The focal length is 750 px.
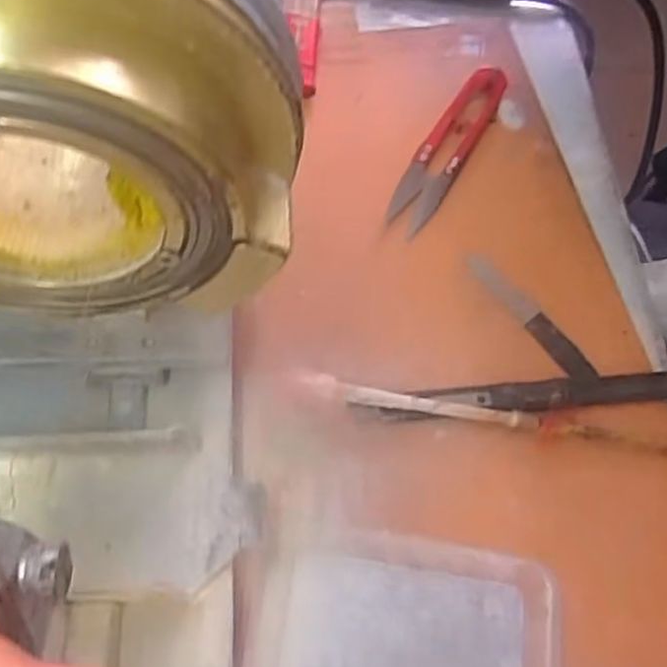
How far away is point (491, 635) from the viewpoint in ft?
0.891

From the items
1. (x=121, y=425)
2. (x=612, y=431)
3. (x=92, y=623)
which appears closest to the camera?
(x=92, y=623)

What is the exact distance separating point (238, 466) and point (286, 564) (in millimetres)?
41

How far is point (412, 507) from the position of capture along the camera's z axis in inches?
11.45

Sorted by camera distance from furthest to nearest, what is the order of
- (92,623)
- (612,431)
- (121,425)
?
(612,431)
(121,425)
(92,623)

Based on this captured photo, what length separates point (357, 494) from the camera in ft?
0.956

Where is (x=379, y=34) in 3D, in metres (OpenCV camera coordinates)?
(0.025, -0.160, 0.395)

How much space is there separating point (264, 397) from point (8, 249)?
136mm

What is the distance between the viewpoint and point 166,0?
0.453 feet

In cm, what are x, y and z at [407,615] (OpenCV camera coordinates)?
(2.6, 10.0, 27.3)

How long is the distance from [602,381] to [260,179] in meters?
0.188

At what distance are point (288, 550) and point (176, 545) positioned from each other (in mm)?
43

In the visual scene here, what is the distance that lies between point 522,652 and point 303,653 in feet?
0.253

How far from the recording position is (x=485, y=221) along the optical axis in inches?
14.07

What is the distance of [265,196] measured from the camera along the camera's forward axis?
19.0 cm

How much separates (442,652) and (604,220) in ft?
0.684

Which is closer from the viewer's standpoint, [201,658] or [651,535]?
[201,658]

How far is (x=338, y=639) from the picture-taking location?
26.8cm

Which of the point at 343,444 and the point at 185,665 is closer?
the point at 185,665

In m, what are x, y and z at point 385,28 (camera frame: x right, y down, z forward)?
(0.028, -0.165, 0.397)

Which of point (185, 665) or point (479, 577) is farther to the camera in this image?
point (479, 577)

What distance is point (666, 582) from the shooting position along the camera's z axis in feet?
0.942

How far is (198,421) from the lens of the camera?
0.282 meters
